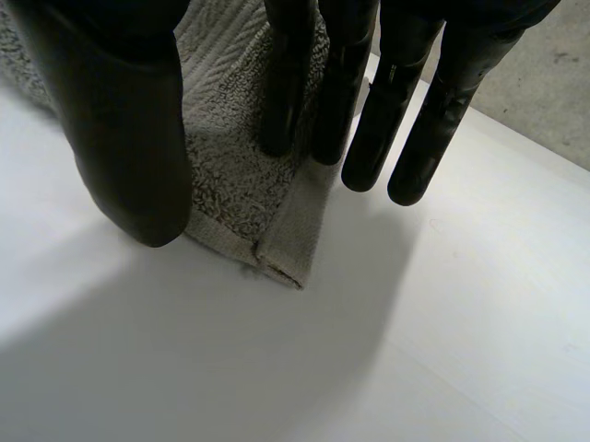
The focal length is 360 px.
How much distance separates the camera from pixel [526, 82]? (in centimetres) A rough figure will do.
51 centimetres
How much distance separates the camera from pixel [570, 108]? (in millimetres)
500 millimetres
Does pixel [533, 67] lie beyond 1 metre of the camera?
no
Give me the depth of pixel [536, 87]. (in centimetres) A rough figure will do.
51 centimetres
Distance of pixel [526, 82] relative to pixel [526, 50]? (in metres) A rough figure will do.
0.04 metres
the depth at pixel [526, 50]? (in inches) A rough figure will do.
20 inches
